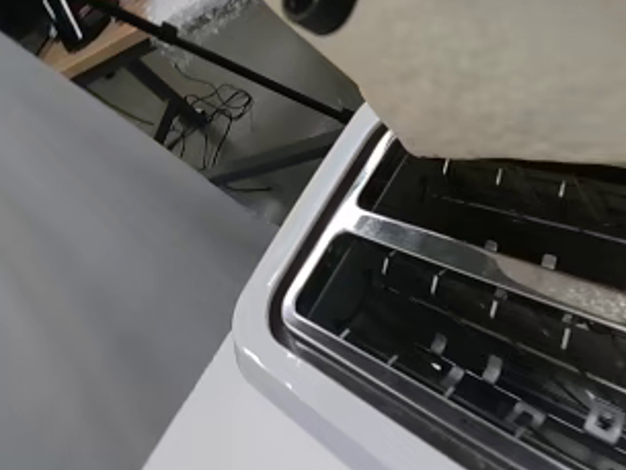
Please tell me the depth of the spot at pixel (247,103) as seen from the camera. In meters, please. -> 2.62 metres.
Along the viewing direction, how far away is the spot at pixel (310,107), in meters? -> 1.40 metres.
Which of these is closer to the viewer: the spot at pixel (76,390) or the spot at pixel (187,19)? -> The spot at pixel (76,390).
Guess how far the spot at pixel (237,113) is from the lens. In meters, please. -> 2.64 metres.
Tell me how far into the scene the spot at pixel (132,183) sits, measured from the camera. In meters, please. -> 1.40 metres.
please estimate depth for the spot at pixel (173,181)
In meters, please. -> 1.51 metres.
